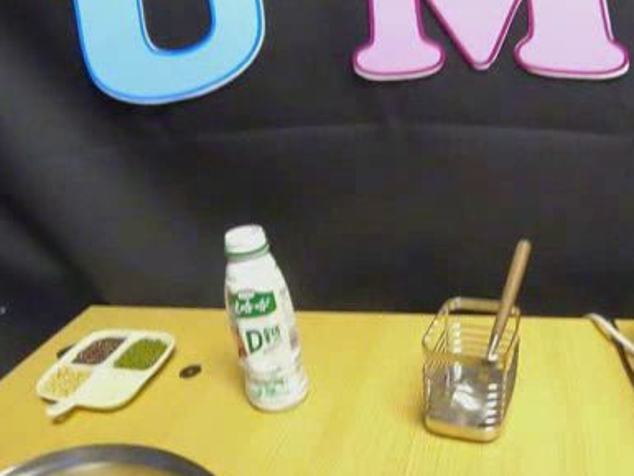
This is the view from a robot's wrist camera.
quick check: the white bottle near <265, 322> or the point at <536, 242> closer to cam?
white bottle near <265, 322>
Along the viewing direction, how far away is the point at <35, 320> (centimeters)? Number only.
83.1
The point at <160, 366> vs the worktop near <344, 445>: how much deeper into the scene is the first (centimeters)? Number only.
19.2
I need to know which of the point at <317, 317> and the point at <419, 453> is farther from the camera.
point at <317, 317>
